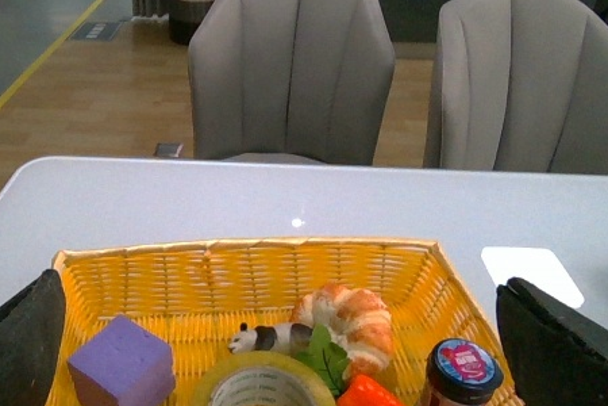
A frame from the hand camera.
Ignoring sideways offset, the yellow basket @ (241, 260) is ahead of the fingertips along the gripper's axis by 33.9 cm.
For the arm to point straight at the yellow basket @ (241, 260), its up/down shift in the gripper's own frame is 26.4 cm down.
